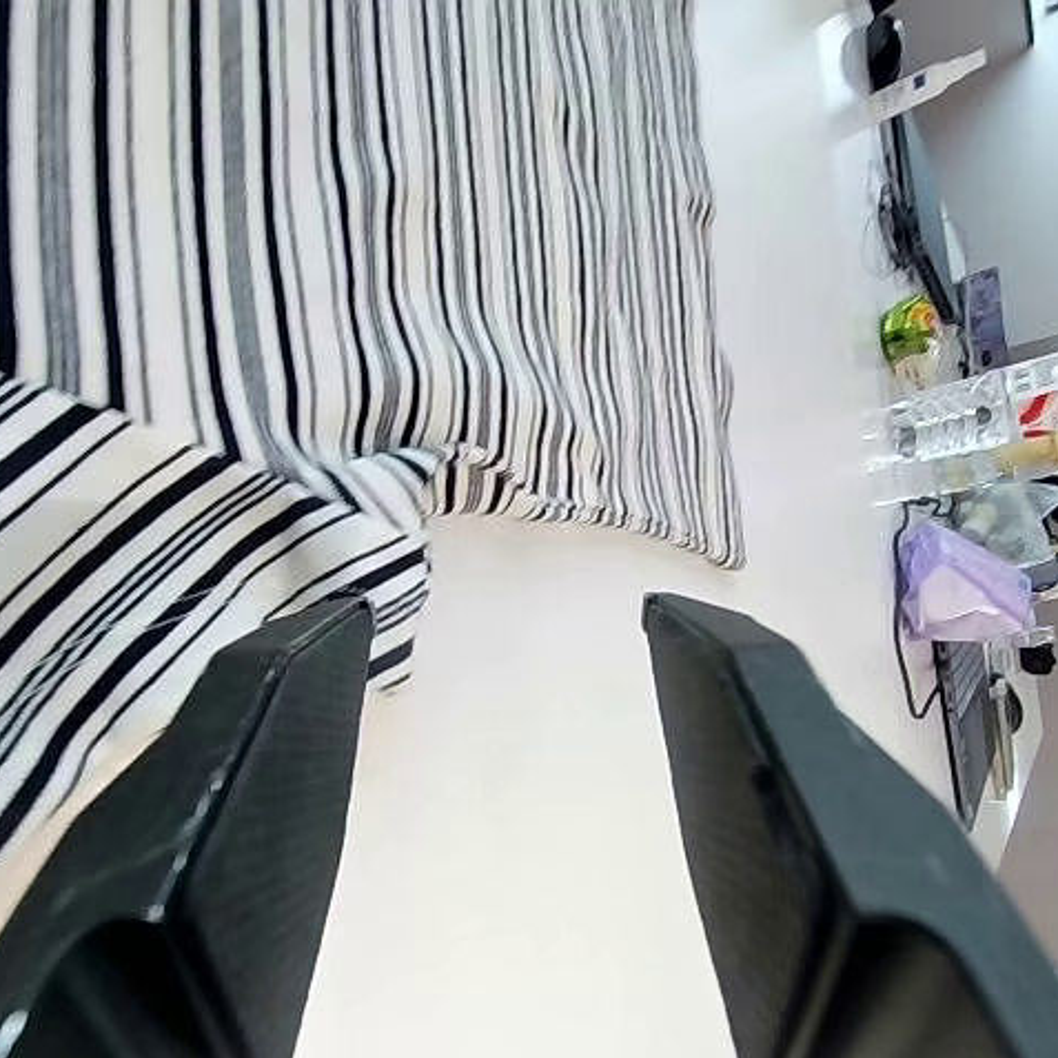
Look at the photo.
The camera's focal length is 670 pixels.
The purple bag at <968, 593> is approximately twelve centimetres in width.
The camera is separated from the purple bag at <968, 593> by sixty-one centimetres.
